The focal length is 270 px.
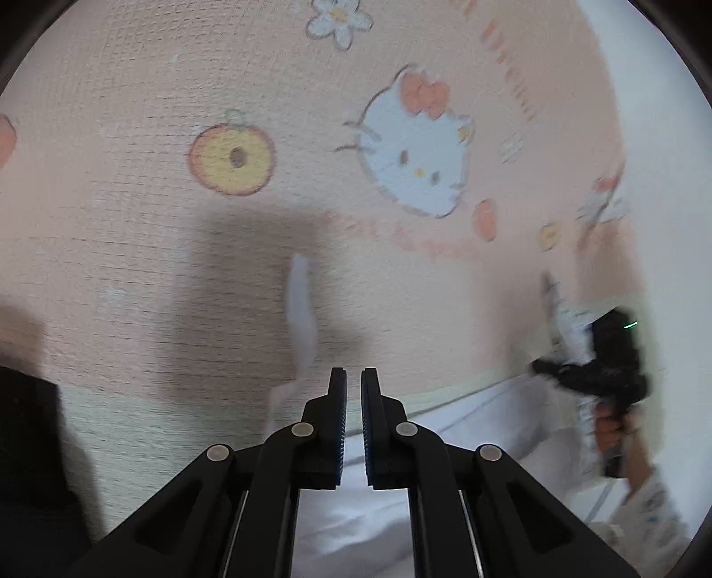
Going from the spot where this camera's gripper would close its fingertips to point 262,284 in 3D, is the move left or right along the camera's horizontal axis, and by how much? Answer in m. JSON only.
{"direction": "left", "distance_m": 0.057}

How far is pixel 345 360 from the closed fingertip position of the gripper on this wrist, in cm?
4.7

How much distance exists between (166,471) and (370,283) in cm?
18.6

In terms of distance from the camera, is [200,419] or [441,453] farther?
[200,419]

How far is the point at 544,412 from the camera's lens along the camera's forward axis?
0.295 meters

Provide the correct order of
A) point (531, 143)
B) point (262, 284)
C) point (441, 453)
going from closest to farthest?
point (441, 453), point (262, 284), point (531, 143)

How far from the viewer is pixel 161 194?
0.142 meters

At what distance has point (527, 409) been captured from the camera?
27.3 cm

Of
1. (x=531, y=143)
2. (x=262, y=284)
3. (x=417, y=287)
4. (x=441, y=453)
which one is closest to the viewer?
(x=441, y=453)

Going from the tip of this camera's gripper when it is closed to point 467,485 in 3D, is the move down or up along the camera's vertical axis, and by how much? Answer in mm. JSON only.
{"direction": "down", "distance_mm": 21}

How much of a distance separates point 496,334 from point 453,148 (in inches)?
8.72

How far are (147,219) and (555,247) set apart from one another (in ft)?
2.112

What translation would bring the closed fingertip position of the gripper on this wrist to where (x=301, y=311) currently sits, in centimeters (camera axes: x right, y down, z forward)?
(-3.4, -2.8, 4.2)

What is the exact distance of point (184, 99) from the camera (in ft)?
0.476

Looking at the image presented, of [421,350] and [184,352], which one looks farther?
[421,350]

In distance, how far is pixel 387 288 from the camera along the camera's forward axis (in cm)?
21.9

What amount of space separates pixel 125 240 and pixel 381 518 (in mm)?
238

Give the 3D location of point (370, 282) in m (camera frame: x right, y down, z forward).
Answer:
(0.011, -0.013, 0.211)

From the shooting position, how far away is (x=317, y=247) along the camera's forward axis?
19.5 cm

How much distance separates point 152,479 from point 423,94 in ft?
1.235

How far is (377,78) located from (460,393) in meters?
0.300

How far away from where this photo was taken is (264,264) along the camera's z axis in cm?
16.9

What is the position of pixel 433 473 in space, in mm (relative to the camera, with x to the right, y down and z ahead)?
(20, 46, 60)

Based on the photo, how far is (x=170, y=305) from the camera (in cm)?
12.9

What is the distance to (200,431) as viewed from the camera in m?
0.114

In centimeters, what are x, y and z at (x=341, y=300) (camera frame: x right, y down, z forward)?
(-1.0, 0.1, 19.1)

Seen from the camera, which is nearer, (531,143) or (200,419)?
(200,419)
